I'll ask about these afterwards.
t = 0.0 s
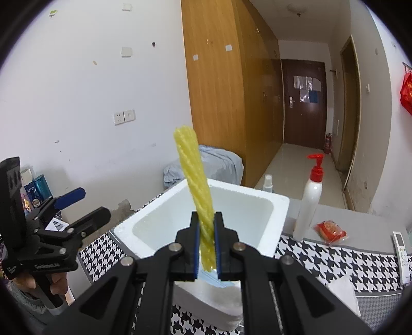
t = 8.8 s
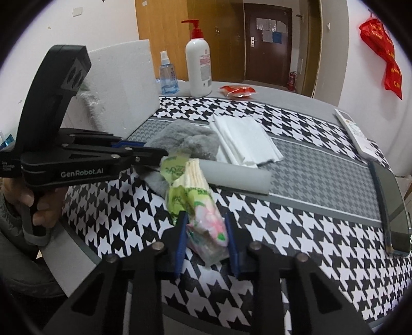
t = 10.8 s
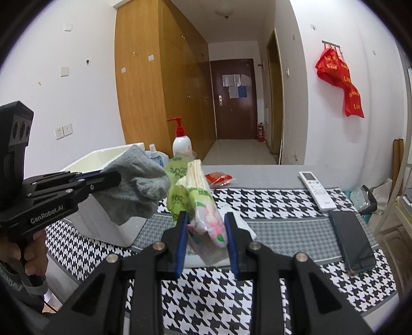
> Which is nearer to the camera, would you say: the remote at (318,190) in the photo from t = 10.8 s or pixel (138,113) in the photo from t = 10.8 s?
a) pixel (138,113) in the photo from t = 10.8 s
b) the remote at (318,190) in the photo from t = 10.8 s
b
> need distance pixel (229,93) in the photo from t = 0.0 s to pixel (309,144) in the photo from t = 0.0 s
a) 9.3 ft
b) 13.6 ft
a
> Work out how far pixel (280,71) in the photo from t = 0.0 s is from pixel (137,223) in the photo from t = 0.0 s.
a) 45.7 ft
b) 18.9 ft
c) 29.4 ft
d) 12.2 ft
d
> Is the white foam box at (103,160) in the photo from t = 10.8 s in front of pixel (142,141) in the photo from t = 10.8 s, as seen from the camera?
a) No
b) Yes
b
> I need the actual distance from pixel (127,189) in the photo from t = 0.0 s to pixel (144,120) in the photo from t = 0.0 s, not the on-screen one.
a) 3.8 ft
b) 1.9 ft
b
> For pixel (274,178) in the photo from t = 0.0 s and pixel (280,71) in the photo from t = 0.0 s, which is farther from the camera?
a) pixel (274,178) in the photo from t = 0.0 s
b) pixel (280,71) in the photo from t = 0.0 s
b
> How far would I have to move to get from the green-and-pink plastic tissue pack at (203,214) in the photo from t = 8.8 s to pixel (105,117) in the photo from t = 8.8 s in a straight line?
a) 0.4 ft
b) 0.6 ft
b
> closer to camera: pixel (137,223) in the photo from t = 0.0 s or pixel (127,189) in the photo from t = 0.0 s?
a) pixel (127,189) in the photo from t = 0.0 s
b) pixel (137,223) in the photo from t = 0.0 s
b
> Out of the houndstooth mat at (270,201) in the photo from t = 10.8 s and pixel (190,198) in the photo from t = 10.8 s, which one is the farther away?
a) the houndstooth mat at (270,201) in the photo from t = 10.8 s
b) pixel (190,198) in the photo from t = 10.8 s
a
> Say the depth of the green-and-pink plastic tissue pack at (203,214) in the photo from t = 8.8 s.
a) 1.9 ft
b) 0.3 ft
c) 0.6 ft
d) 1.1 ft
b
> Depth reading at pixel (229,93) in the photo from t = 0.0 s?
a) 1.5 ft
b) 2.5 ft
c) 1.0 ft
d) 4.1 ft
d
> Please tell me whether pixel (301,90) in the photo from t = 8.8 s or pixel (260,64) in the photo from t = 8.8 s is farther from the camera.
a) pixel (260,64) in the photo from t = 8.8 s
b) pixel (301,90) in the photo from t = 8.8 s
a
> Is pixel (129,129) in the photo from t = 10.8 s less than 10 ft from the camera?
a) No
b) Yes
b
